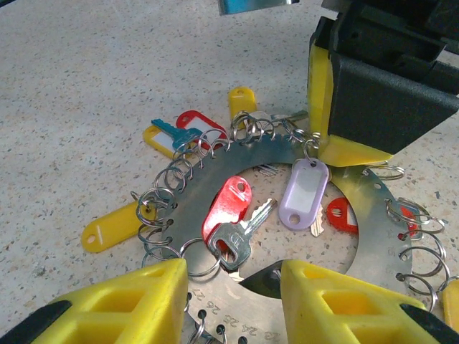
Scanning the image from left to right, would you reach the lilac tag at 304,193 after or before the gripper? After
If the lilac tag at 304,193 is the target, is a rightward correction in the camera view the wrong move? No
